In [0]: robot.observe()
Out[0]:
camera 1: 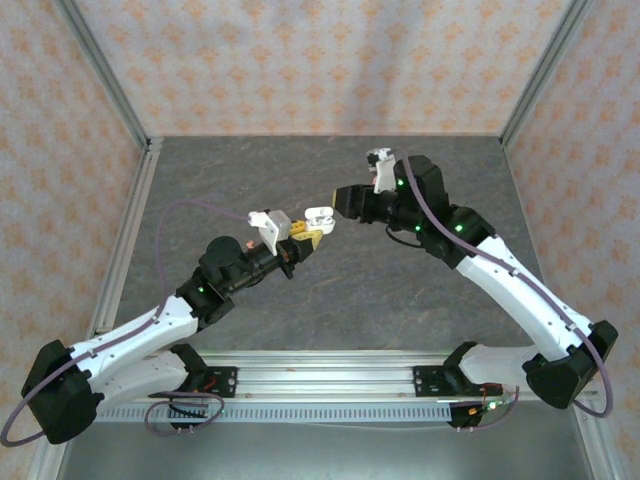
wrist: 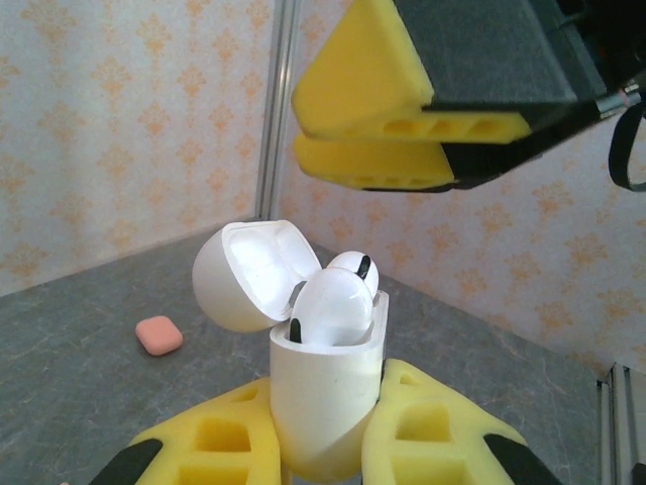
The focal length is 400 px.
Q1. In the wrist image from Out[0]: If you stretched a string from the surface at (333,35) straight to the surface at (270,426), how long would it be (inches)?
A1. 3.7 inches

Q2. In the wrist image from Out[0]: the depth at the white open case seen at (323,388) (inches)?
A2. 2.6 inches

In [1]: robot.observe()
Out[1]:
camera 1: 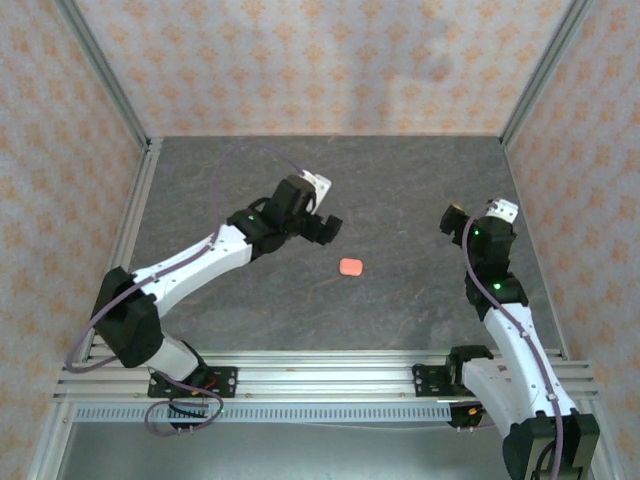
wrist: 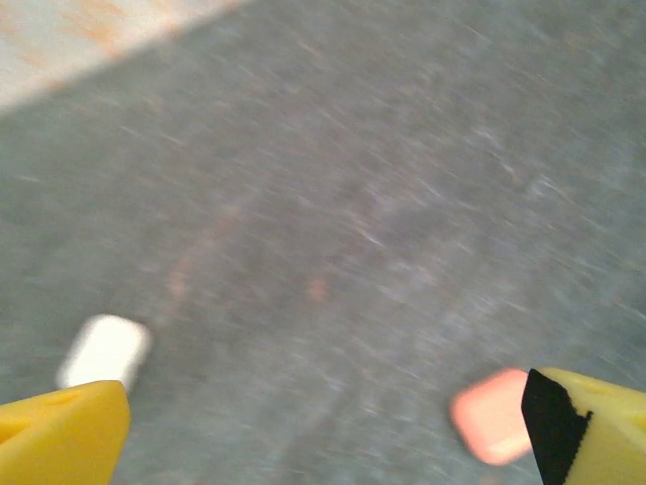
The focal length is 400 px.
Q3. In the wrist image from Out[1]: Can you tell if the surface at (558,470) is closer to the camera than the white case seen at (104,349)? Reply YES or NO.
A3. YES

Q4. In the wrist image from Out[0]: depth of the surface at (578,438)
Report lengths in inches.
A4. 18.5 inches

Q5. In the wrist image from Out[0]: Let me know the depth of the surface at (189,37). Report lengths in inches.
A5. 25.2 inches

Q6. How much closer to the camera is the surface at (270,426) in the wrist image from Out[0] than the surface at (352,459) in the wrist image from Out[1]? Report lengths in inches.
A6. 7.5 inches

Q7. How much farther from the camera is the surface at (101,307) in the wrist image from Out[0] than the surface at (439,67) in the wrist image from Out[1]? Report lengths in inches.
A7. 5.8 inches

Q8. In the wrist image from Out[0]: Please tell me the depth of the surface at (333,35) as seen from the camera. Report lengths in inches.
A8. 4.1 inches

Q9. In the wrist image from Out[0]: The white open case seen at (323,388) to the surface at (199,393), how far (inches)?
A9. 16.6 inches

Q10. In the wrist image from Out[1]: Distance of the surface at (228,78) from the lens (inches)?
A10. 16.0 inches

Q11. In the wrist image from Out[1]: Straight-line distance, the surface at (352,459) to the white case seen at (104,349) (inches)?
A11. 7.4 inches

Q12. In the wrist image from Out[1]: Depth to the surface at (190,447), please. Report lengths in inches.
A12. 10.5 inches

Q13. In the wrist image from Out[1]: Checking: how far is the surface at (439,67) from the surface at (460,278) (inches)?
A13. 8.7 inches

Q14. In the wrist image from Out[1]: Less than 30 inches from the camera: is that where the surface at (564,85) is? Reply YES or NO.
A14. YES

